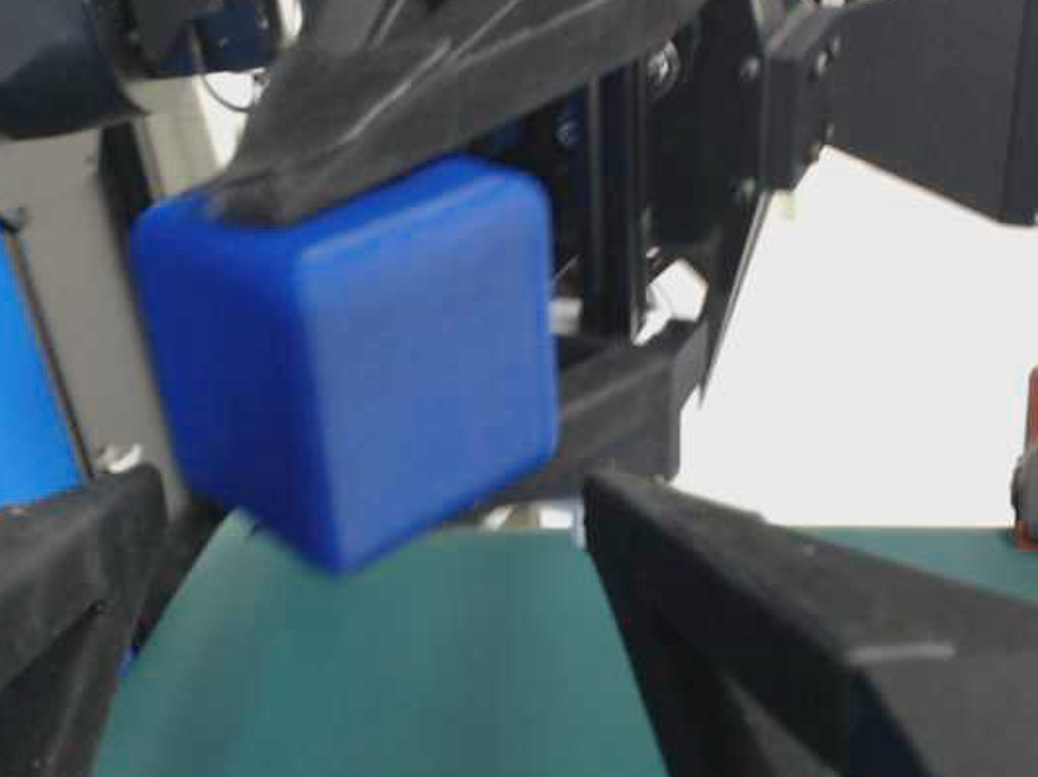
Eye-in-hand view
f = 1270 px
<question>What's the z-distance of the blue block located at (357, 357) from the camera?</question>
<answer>That's 0.126 meters.</answer>
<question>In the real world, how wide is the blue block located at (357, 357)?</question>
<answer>Approximately 0.045 meters.</answer>
